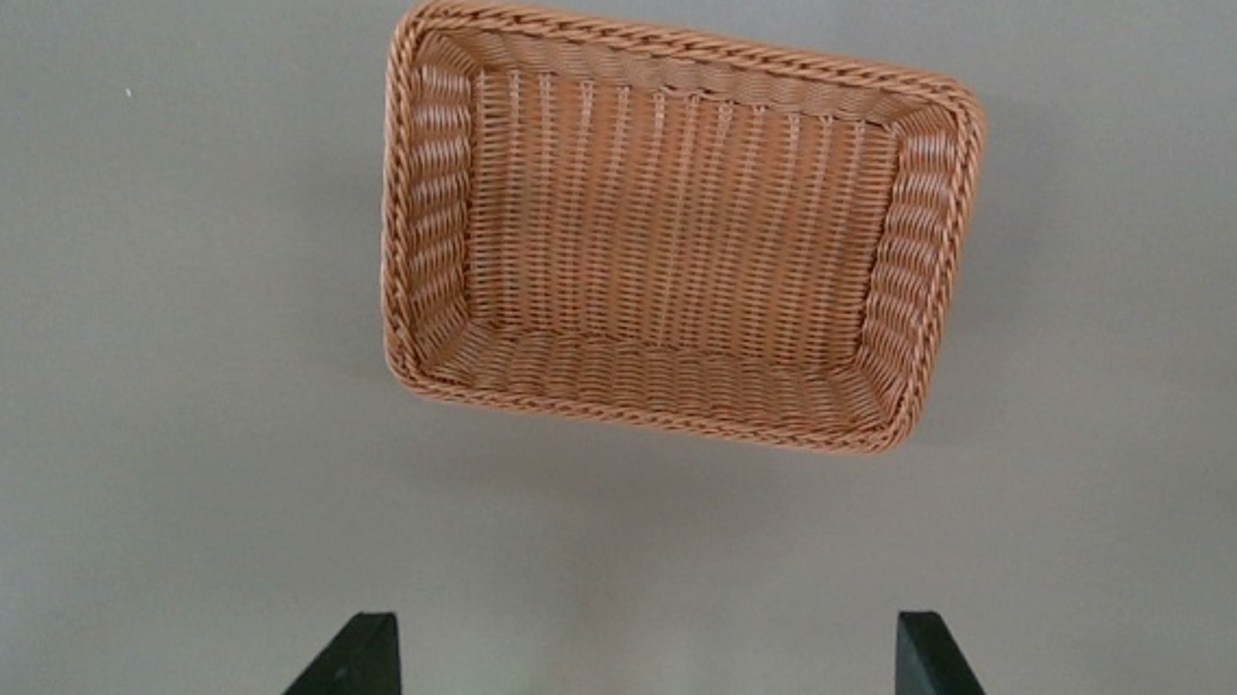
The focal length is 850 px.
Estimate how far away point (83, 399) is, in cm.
59.5
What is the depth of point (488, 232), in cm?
55.7
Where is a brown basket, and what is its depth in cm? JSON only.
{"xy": [665, 227], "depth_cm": 55.8}
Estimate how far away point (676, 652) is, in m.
0.678
